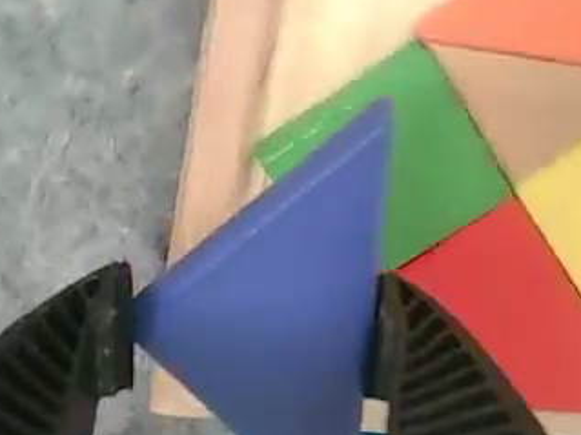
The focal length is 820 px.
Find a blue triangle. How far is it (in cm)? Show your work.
Position in the image: (255, 321)
Edge pixels: (147, 287), (373, 314)
Size in the image = √((373 - 147)² + (314 - 287)²) = 228 px
True size ≈ 3.5 cm
Distance = focal length · true size / size in the image = 820 · 3.5 / 228 = 12.6 cm
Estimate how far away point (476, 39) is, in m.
0.148
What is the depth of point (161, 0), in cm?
15.0
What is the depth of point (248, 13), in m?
0.144
